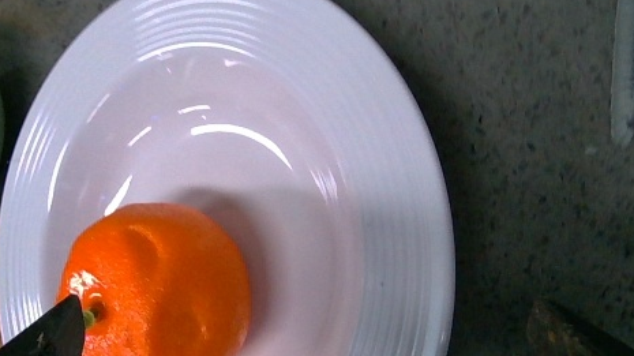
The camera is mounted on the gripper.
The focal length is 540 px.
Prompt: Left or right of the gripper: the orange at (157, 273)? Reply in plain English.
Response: The answer is left.

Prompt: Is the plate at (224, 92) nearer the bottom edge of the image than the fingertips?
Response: No.

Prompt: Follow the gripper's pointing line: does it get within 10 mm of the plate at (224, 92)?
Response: no

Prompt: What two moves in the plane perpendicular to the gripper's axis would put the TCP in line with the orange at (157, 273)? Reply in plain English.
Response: Shift 38 mm to the left and 43 mm down.

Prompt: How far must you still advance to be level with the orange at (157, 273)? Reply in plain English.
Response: 63 mm along the approach axis.

